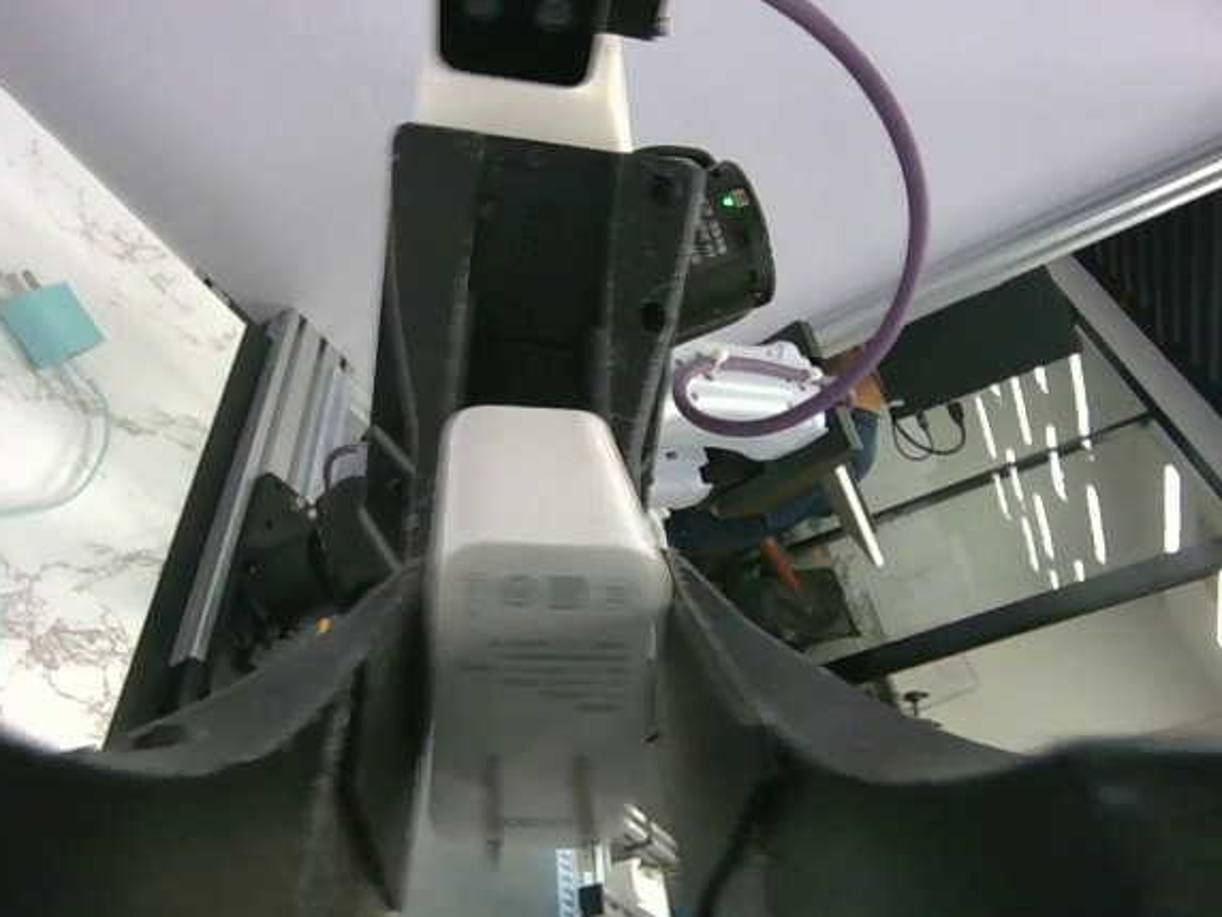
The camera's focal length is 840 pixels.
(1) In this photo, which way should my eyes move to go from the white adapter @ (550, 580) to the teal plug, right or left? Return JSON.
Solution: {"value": "left"}
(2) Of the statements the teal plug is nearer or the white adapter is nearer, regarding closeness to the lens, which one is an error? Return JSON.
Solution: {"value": "the teal plug is nearer"}
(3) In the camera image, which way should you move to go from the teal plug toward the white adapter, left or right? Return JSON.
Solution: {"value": "right"}
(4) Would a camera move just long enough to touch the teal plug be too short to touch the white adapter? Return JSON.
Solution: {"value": "no"}
